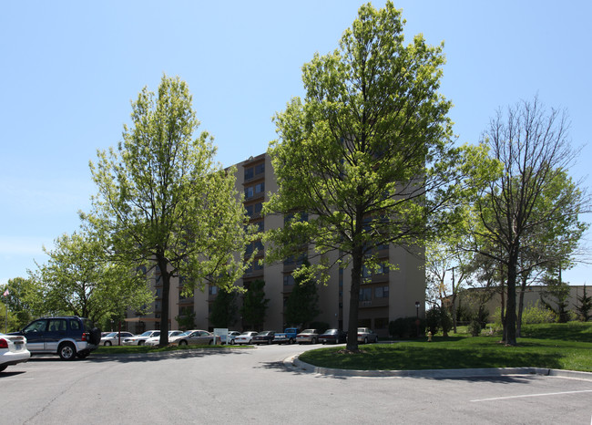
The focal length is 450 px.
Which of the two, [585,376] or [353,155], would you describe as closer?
[585,376]

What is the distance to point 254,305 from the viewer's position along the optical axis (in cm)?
5462

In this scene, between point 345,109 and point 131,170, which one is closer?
point 345,109

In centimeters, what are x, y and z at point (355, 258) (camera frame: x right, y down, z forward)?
(248, 191, 1888)

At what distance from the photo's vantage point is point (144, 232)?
79.9 ft

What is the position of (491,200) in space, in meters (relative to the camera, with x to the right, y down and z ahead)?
(10.32, -0.65, 24.03)

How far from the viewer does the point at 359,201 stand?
17.2m

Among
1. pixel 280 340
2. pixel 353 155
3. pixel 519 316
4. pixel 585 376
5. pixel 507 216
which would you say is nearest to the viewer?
pixel 585 376

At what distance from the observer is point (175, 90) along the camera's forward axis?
27703mm

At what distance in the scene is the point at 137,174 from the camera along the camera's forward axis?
25.7m

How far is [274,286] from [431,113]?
42.4 m

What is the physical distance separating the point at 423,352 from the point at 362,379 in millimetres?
5737

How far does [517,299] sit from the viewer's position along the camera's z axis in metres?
62.0

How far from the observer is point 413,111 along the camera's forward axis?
714 inches

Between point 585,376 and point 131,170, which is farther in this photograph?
point 131,170

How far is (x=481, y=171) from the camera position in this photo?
1775 centimetres

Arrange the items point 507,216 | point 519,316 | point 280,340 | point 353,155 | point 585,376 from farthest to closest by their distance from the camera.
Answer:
1. point 280,340
2. point 519,316
3. point 507,216
4. point 353,155
5. point 585,376

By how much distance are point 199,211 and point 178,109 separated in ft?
20.5

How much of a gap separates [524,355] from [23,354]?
1657cm

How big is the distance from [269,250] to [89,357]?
1048 cm

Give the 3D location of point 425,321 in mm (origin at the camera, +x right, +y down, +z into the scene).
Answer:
(13090, 10977, 45875)

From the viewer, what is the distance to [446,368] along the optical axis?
1366 centimetres

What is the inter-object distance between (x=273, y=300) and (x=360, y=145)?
41403 millimetres
